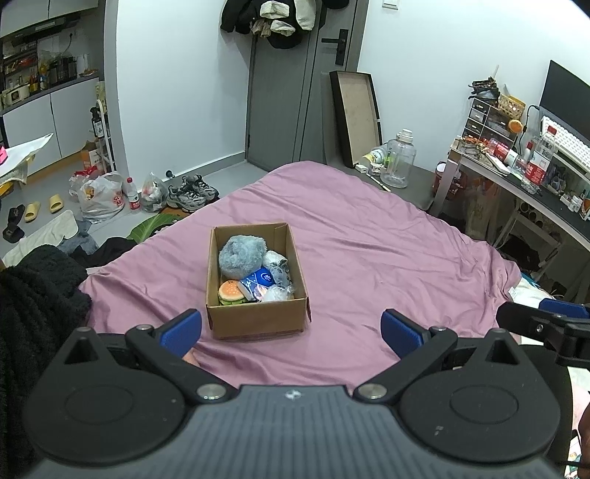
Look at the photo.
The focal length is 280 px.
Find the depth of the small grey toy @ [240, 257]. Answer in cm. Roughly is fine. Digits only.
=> 48
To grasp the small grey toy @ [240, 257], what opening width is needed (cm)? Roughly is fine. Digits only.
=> 8
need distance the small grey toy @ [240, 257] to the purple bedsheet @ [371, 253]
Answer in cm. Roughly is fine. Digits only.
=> 31
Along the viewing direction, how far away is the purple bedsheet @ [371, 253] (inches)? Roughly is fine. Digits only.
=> 25
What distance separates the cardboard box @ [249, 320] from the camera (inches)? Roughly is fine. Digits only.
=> 16
